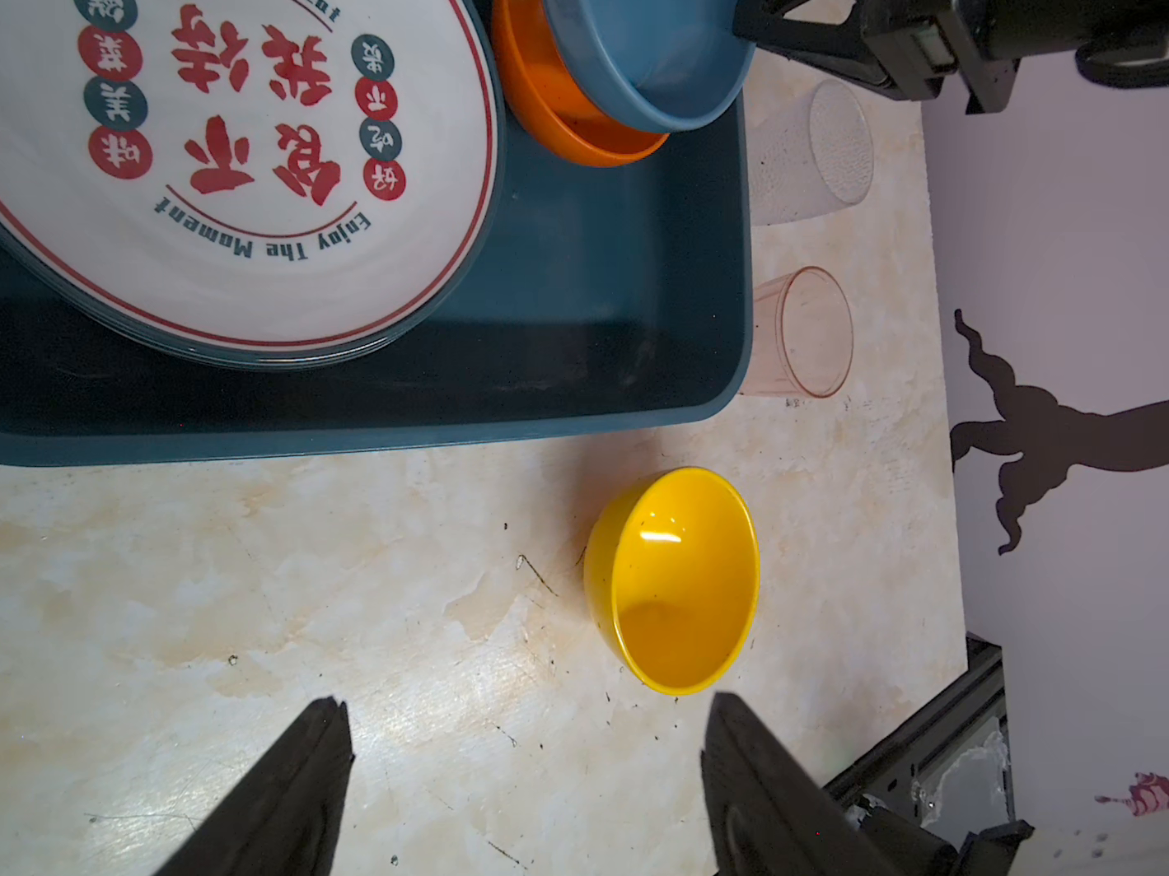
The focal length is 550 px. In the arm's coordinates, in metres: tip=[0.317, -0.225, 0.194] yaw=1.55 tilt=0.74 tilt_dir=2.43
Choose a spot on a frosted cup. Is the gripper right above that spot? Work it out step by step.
Frosted cup: pixel (811, 146)
Going straight down, the gripper lands at: (309, 566)
Offset right in the image ~ 0.260 m
Offset up in the image ~ 0.218 m
Image right, in the arm's axes = (cos(yaw), sin(yaw)) = (cos(1.55), sin(1.55)) = (0.021, 1.000)
Image up, in the arm's axes = (-sin(yaw), cos(yaw)) = (-1.000, 0.021)
Move = offset right * image right + offset up * image up = 0.260 * (0.021, 1.000) + 0.218 * (-1.000, 0.021) = (-0.213, 0.265) m
New position = tip + move = (0.317, -0.225) + (-0.213, 0.265) = (0.104, 0.040) m
Length of the move = sqrt((-0.213)**2 + 0.265**2) = 0.340 m
Lined up (within 0.02 m)? 0.340 >= 0.02, so no
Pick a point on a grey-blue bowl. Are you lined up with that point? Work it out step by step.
Grey-blue bowl: pixel (640, 5)
Going straight down, the gripper lands at: (309, 566)
Offset right in the image ~ 0.126 m
Offset up in the image ~ 0.246 m
Image right, in the arm's axes = (cos(yaw), sin(yaw)) = (cos(1.55), sin(1.55)) = (0.021, 1.000)
Image up, in the arm's axes = (-sin(yaw), cos(yaw)) = (-1.000, 0.021)
Move = offset right * image right + offset up * image up = 0.126 * (0.021, 1.000) + 0.246 * (-1.000, 0.021) = (-0.243, 0.131) m
New position = tip + move = (0.317, -0.225) + (-0.243, 0.131) = (0.074, -0.094) m
Length of the move = sqrt((-0.243)**2 + 0.131**2) = 0.276 m
Lined up (within 0.02 m)? 0.276 >= 0.02, so no
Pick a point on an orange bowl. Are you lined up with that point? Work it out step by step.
Orange bowl: pixel (569, 125)
Going straight down, the gripper lands at: (309, 566)
Offset right in the image ~ 0.098 m
Offset up in the image ~ 0.191 m
Image right, in the arm's axes = (cos(yaw), sin(yaw)) = (cos(1.55), sin(1.55)) = (0.021, 1.000)
Image up, in the arm's axes = (-sin(yaw), cos(yaw)) = (-1.000, 0.021)
Move = offset right * image right + offset up * image up = 0.098 * (0.021, 1.000) + 0.191 * (-1.000, 0.021) = (-0.189, 0.102) m
New position = tip + move = (0.317, -0.225) + (-0.189, 0.102) = (0.128, -0.123) m
Length of the move = sqrt((-0.189)**2 + 0.102**2) = 0.215 m
Lined up (within 0.02 m)? 0.215 >= 0.02, so no
